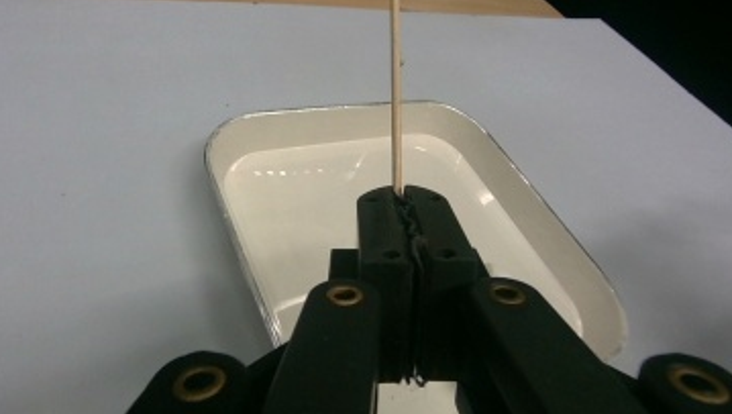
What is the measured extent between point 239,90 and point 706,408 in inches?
8.66

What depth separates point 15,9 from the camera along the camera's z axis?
210 mm

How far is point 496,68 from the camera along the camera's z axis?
0.336 m

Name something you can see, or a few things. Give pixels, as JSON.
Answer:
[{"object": "thin wooden stick", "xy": [394, 78]}]

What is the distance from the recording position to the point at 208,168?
165 millimetres

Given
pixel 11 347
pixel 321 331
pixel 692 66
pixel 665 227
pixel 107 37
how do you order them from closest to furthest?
pixel 321 331
pixel 11 347
pixel 107 37
pixel 665 227
pixel 692 66

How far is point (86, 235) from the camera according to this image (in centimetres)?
15.3

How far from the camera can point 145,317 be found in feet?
0.467

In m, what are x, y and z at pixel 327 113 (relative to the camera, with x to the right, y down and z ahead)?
(-0.019, -0.045, 0.210)

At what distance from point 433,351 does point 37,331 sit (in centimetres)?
12.2

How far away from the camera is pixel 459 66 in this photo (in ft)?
1.050

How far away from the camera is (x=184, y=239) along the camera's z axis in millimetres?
164

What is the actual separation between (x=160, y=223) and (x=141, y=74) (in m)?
0.089

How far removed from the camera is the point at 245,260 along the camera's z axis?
0.147 m

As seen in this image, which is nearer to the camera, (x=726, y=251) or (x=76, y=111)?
(x=76, y=111)

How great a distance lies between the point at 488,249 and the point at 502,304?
0.478ft

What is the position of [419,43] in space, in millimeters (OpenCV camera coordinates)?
(38, -118, 320)

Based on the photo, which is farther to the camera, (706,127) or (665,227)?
(706,127)
